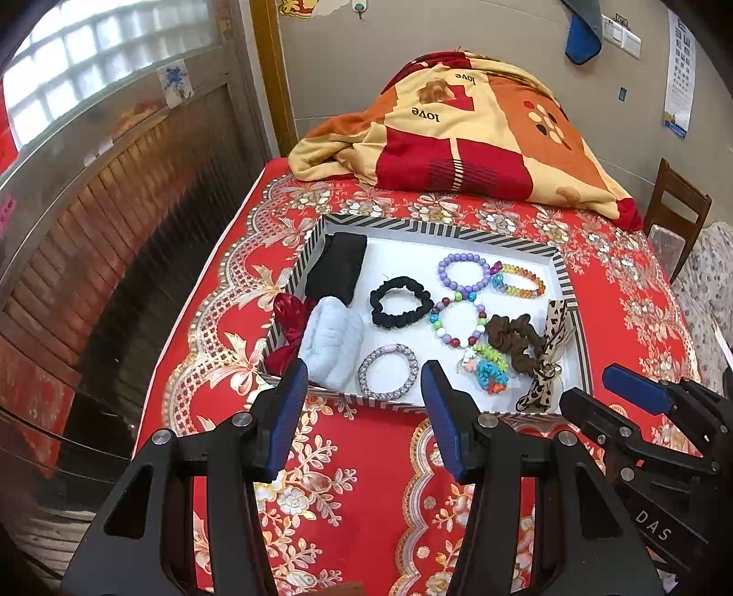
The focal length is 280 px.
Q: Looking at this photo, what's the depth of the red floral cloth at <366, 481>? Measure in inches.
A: 8.3 in
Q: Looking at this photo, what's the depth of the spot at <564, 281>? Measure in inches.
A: 11.5 in
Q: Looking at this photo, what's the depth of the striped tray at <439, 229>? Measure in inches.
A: 13.6 in
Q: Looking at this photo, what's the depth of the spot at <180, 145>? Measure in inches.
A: 14.7 in
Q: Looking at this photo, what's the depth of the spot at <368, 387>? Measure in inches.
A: 10.2 in
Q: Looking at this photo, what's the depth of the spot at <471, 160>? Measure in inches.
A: 16.1 in
